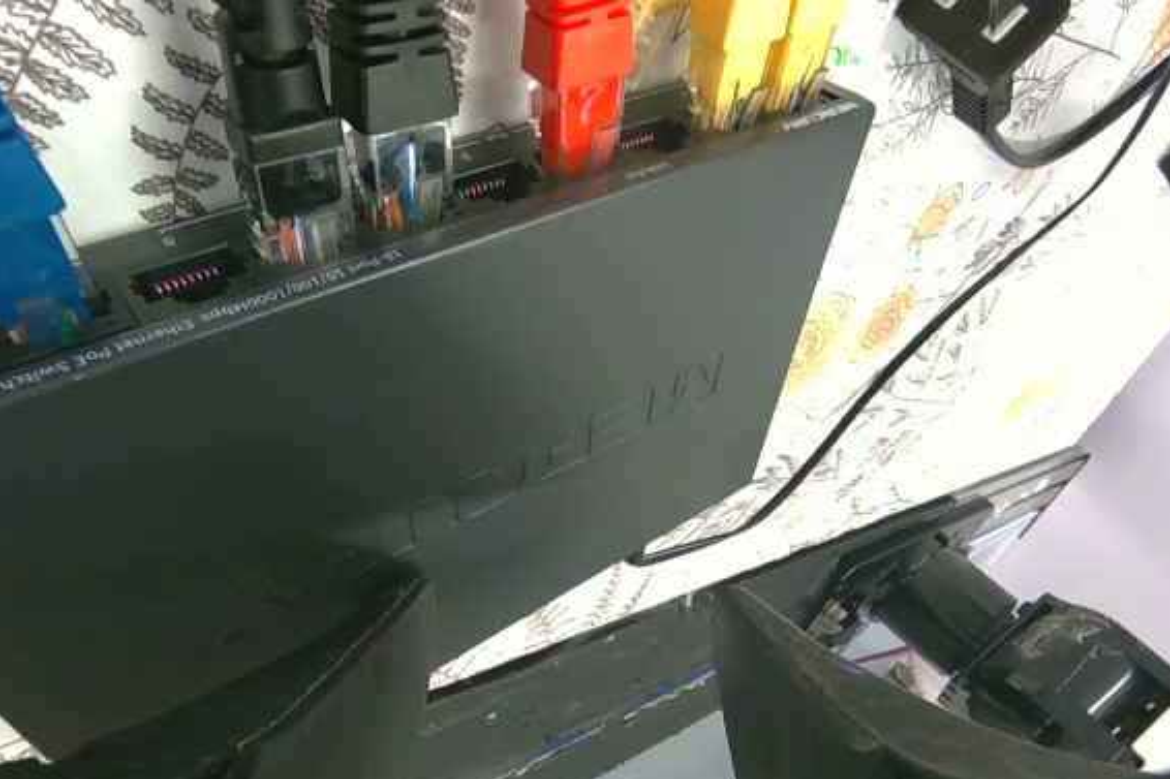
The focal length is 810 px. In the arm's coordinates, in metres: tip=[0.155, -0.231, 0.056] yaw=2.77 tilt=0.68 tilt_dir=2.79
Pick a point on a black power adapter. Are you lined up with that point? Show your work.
Black power adapter: at (984, 40)
Spot straight below the gripper: (511, 542)
Error right in the image ≈ 0.120 m
Error up in the image ≈ 0.065 m
Image right, in the arm's axes = (cos(yaw), sin(yaw)) = (cos(2.77), sin(2.77)) = (-0.932, 0.363)
Image up, in the arm's axes = (-sin(yaw), cos(yaw)) = (-0.363, -0.932)
Move = error right × image right + error up × image up = 0.120 × (-0.932, 0.363) + 0.065 × (-0.363, -0.932) = (-0.135, -0.017) m
New position = tip + move = (0.155, -0.231) + (-0.135, -0.017) = (0.020, -0.248) m
Distance to move = √((-0.135)² + (-0.017)²) = 0.136 m
Lined up (within 0.02 m)? 0.136 ≥ 0.02, so no
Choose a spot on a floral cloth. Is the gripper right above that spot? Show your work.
Floral cloth: at (110, 81)
Spot straight below the gripper: (511, 542)
Error right in the image ≈ -0.033 m
Error up in the image ≈ 0.087 m
Image right, in the arm's axes = (cos(yaw), sin(yaw)) = (cos(2.77), sin(2.77)) = (-0.932, 0.363)
Image up, in the arm's axes = (-sin(yaw), cos(yaw)) = (-0.363, -0.932)
Move = error right × image right + error up × image up = -0.033 × (-0.932, 0.363) + 0.087 × (-0.363, -0.932) = (-0.001, -0.093) m
New position = tip + move = (0.155, -0.231) + (-0.001, -0.093) = (0.154, -0.324) m
Distance to move = √((-0.001)² + (-0.093)²) = 0.093 m
Lined up (within 0.02 m)? 0.093 ≥ 0.02, so no
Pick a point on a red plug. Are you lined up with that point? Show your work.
Red plug: at (579, 56)
Spot straight below the gripper: (511, 542)
Error right in the image ≈ 0.019 m
Error up in the image ≈ 0.084 m
Image right, in the arm's axes = (cos(yaw), sin(yaw)) = (cos(2.77), sin(2.77)) = (-0.932, 0.363)
Image up, in the arm's axes = (-sin(yaw), cos(yaw)) = (-0.363, -0.932)
Move = error right × image right + error up × image up = 0.019 × (-0.932, 0.363) + 0.084 × (-0.363, -0.932) = (-0.048, -0.071) m
New position = tip + move = (0.155, -0.231) + (-0.048, -0.071) = (0.107, -0.302) m
Distance to move = √((-0.048)² + (-0.071)²) = 0.086 m
Lined up (within 0.02 m)? 0.086 ≥ 0.02, so no
